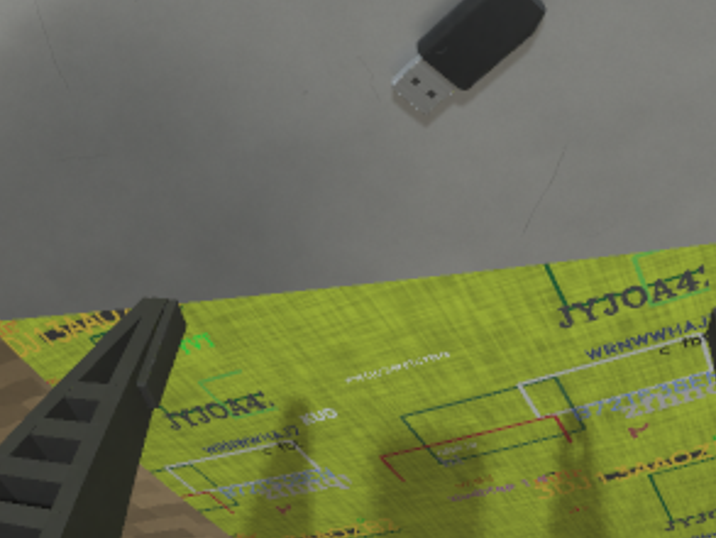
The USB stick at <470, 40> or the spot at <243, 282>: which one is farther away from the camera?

The spot at <243, 282>

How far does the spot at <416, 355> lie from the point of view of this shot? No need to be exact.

27 centimetres

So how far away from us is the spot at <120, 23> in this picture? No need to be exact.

20 centimetres

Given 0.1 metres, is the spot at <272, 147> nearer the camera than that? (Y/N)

N

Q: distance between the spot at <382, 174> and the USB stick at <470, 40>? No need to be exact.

5 centimetres

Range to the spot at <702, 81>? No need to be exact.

19 centimetres

